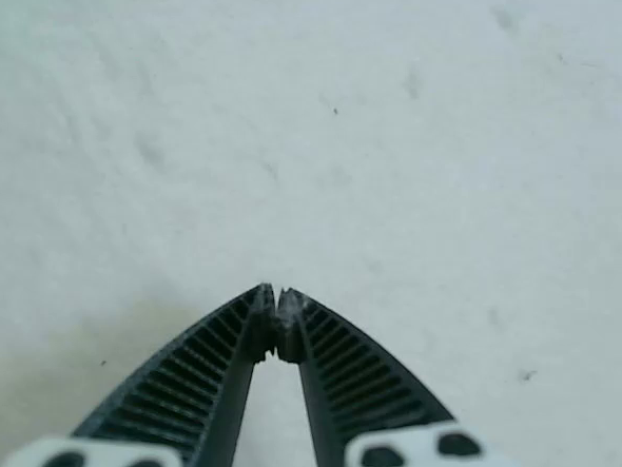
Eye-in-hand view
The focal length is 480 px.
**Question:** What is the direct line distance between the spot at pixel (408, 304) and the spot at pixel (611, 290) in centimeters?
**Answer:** Just about 8.1cm.

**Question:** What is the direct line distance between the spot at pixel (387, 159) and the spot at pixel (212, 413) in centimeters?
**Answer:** ~11.3cm

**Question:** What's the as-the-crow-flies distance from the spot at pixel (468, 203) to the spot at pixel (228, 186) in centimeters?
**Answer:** Around 8.6cm, point to point.

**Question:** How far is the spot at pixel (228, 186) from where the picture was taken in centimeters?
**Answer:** The depth is 15.6cm.

